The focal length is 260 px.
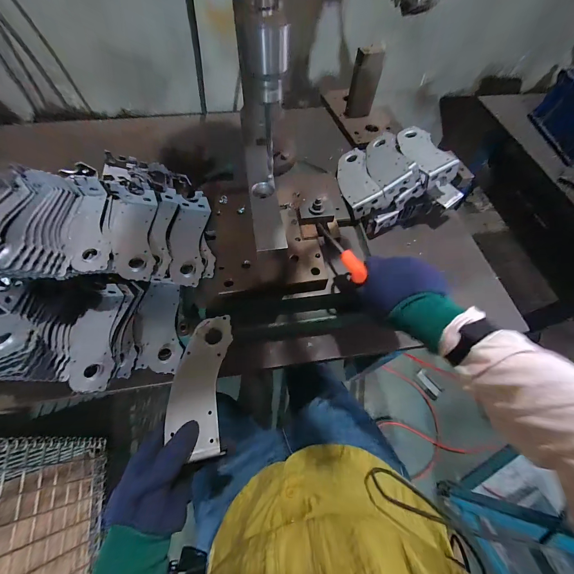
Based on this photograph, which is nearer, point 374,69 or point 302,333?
point 302,333

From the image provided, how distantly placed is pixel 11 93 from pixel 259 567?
157.2 cm

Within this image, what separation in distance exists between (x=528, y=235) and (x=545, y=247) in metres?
0.089

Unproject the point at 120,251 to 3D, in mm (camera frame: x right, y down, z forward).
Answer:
(-268, -58, 419)

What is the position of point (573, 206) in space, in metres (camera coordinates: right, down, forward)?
(0.785, -0.221, 0.710)

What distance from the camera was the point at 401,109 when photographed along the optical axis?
1.194 metres

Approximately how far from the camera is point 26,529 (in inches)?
23.01

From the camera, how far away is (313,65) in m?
1.063

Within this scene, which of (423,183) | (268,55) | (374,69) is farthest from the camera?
(374,69)

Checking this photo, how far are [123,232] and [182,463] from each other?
36.6 cm

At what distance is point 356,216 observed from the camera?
1.750 ft

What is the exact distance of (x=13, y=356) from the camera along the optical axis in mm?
308

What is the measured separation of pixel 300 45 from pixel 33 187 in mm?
1089

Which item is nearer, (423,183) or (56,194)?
(56,194)

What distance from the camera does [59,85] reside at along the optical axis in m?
0.945

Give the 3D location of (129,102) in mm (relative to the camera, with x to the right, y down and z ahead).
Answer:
(-657, -767, 1079)

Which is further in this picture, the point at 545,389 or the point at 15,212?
the point at 15,212

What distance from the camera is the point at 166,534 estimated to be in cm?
26.7

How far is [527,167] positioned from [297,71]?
0.927 meters

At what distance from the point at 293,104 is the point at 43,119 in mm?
1036

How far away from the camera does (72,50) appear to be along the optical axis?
0.926 meters

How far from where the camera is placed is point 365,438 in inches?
18.18

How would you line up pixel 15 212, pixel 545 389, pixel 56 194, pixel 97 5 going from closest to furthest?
pixel 545 389, pixel 15 212, pixel 56 194, pixel 97 5
